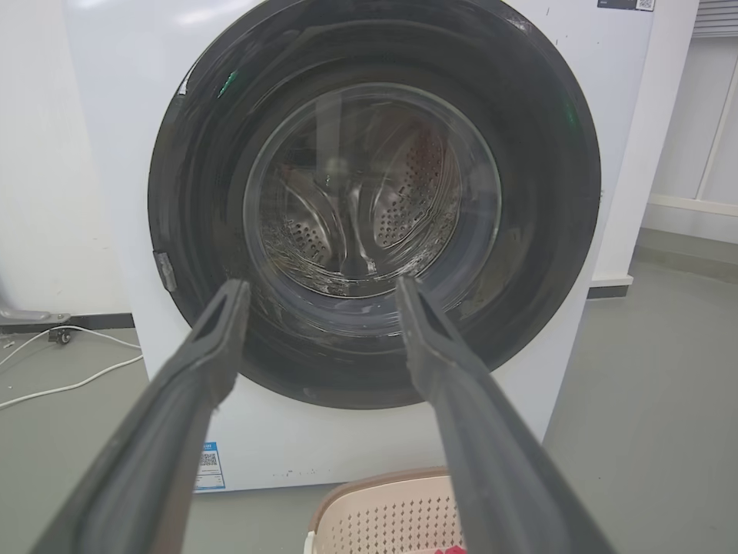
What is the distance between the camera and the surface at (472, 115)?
40.5 cm.
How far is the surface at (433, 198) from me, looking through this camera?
50.5 cm.
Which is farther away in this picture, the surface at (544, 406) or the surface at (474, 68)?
The surface at (544, 406).
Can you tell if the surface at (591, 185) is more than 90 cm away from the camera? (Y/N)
N.
